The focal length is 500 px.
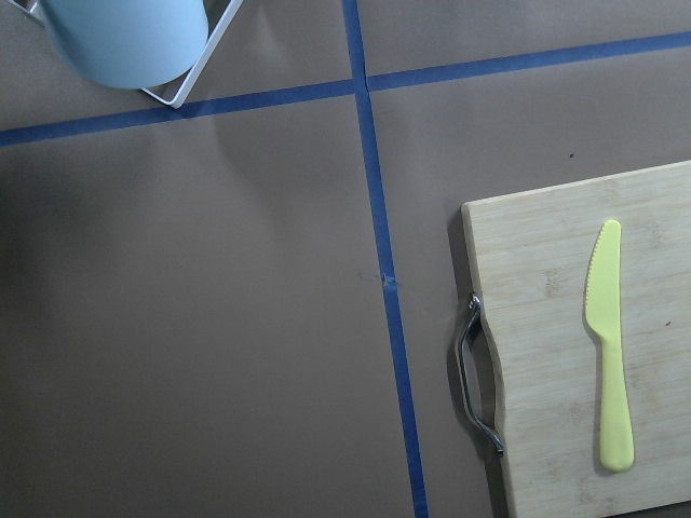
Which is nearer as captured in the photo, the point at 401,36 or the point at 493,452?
the point at 401,36

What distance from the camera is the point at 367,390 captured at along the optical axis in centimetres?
35.5

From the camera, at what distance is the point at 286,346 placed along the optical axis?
0.35 meters

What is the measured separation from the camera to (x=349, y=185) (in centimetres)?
34.3

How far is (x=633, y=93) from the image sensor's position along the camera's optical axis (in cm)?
34.4

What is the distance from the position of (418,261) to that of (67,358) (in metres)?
0.25

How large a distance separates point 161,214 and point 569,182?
0.922ft

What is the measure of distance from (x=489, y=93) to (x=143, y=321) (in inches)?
11.15

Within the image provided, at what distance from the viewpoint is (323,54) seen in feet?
1.10

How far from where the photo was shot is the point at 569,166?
1.139 ft

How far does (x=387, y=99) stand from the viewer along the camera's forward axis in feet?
1.11

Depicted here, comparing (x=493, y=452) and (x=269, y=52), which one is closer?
(x=269, y=52)

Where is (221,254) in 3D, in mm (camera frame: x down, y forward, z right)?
(-5, 343, -85)

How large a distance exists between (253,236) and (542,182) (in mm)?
203

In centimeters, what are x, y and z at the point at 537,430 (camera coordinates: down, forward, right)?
(11.7, 34.6, 13.2)

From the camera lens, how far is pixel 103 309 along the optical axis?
1.119ft

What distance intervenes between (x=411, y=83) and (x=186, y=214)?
17.6 cm

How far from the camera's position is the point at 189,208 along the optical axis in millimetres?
340

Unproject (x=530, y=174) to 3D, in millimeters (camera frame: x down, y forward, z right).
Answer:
(-60, 346, 128)

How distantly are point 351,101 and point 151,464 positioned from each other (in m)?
0.29
